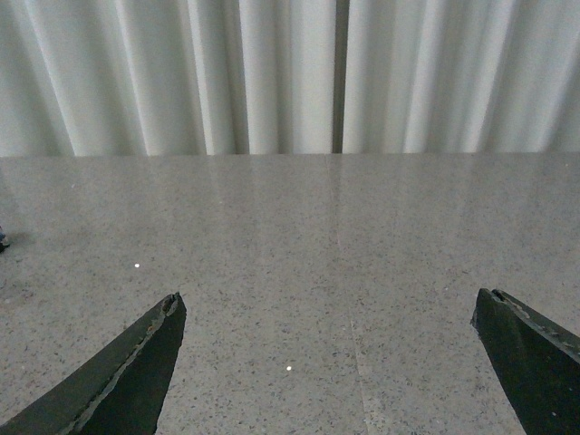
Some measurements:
Prompt: whats closer to the camera the surface at [101, 172] or the surface at [167, 379]
Use a full sentence.
Response: Out of the surface at [101, 172] and the surface at [167, 379], closest to the camera is the surface at [167, 379].

Prompt: What's nearer the camera in this picture, the surface at [294, 319] or the surface at [276, 100]? Use a full sentence.
Response: Of the two, the surface at [294, 319] and the surface at [276, 100], the one nearest the camera is the surface at [294, 319].

Prompt: I'd like the distance from the camera to the surface at [169, 42]. Use a full sentence.
Response: Seen from the camera, the surface at [169, 42] lies at a depth of 63 cm.

Prompt: So how far away from us is the surface at [565, 61] in this picture? Use a full sentence.
Response: The surface at [565, 61] has a depth from the camera of 60 cm.

Prompt: Between the surface at [294, 319] and the surface at [451, 226], what's the distance? Use a full sentence.
Response: Taking depth into account, the surface at [294, 319] and the surface at [451, 226] are 25 cm apart.

Prompt: How far away from the viewer does the surface at [451, 226] sit? Use a full sentence.
Response: From the viewpoint of this photo, the surface at [451, 226] is 45 cm away.

Prompt: Using depth, how far is the surface at [101, 172] from the surface at [169, 42]? Use a full sentence.
Response: Measured in 3D, the distance from the surface at [101, 172] to the surface at [169, 42] is 26 cm.

